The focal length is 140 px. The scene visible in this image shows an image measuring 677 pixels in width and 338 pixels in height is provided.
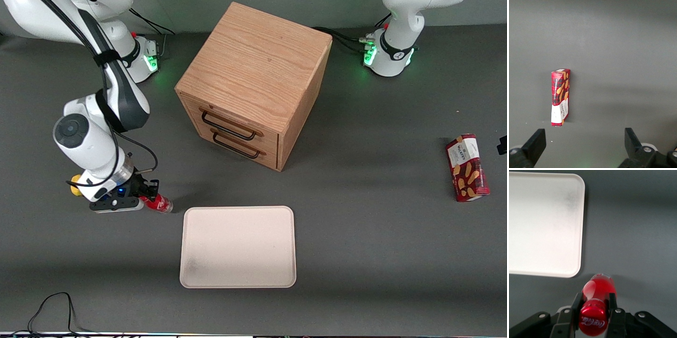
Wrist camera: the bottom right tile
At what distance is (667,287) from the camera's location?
0.336 meters

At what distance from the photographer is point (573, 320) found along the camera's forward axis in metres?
0.108

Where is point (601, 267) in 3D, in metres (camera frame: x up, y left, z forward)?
(-0.036, -0.022, 0.354)

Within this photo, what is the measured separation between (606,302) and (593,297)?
0.015 m

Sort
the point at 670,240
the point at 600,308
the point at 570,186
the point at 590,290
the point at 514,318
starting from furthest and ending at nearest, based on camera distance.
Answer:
the point at 514,318, the point at 570,186, the point at 670,240, the point at 590,290, the point at 600,308

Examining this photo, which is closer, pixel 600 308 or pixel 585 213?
pixel 600 308

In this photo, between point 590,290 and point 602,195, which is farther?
point 602,195

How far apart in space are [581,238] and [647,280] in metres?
0.203

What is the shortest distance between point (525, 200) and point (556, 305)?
295 mm

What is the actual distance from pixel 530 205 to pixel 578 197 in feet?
0.425

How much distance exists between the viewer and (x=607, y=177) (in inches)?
13.71

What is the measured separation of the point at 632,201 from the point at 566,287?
0.286 meters

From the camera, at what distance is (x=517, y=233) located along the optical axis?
1.239ft

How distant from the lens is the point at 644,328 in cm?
9.1

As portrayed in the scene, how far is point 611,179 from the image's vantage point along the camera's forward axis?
0.347 metres

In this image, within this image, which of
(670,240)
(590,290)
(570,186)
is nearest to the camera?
(590,290)

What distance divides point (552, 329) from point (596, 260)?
0.911 feet

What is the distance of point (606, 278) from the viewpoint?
215mm

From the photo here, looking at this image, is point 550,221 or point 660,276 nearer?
point 660,276

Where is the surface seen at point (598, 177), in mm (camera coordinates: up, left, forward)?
(200, -15, 351)

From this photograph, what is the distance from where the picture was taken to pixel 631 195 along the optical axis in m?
0.342

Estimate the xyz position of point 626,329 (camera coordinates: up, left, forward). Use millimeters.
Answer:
(-49, -22, 86)

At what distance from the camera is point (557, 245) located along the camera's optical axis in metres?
0.365
